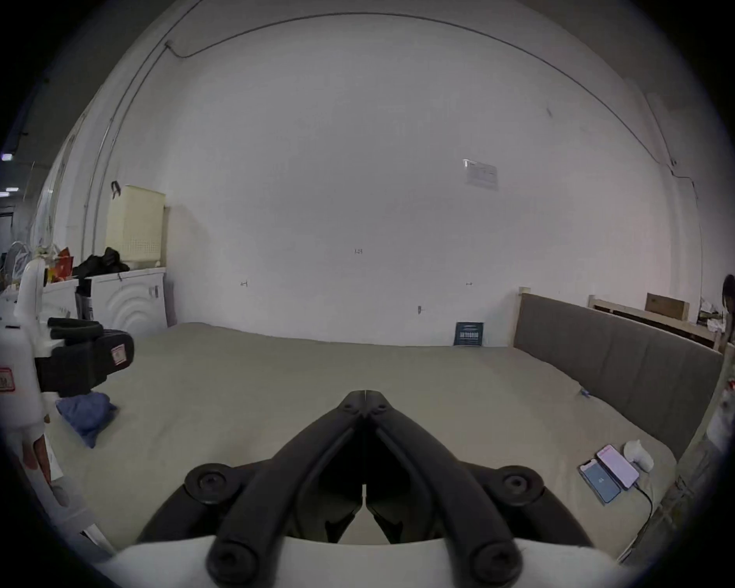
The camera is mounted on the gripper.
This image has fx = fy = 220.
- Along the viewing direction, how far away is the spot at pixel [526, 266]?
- Maybe 111.1 cm.
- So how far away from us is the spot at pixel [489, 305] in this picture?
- Around 114.0 cm.
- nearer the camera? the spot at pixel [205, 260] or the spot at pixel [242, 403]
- The nearer one is the spot at pixel [242, 403].
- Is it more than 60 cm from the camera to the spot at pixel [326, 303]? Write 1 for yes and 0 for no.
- 1
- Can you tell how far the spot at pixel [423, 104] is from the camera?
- 97.5 cm from the camera.
